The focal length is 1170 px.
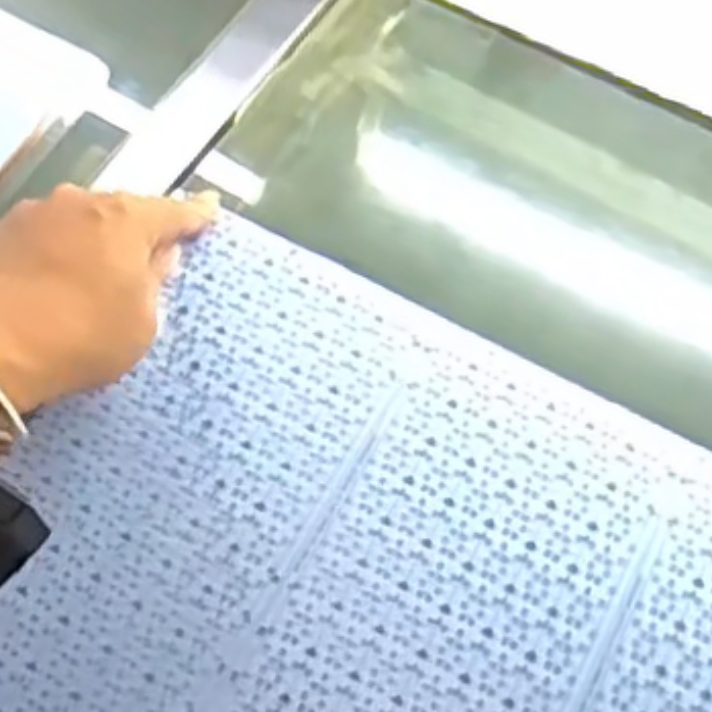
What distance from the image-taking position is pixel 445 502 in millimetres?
479

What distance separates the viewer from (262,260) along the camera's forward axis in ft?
1.729

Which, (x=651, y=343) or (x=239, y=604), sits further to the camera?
(x=651, y=343)

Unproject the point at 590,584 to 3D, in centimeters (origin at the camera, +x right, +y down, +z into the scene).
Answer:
(9.4, 9.2, 46.8)

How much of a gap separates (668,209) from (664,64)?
0.100 m

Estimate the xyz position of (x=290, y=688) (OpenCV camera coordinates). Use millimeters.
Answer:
(-25, 126, 436)

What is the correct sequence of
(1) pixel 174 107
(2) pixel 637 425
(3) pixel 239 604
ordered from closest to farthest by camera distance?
(3) pixel 239 604 → (2) pixel 637 425 → (1) pixel 174 107

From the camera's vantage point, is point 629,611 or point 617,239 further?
point 617,239

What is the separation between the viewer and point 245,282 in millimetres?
520

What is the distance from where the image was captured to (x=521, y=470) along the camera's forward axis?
0.490 metres

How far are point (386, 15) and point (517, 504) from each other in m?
0.274

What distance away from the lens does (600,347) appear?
52.2cm

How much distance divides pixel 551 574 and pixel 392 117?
0.793 ft

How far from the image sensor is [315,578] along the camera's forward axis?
45.9cm

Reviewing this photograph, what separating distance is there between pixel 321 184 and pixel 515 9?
0.516 feet

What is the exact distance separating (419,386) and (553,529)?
83mm

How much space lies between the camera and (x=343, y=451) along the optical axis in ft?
1.598

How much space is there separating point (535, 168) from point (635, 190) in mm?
49

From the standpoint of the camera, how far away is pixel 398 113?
58.2cm

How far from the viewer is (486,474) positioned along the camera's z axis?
0.487 meters

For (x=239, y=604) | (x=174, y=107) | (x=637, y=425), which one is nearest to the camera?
(x=239, y=604)

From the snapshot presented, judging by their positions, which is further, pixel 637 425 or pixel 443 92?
pixel 443 92

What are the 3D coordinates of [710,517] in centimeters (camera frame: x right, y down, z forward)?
(14.8, 6.7, 48.8)
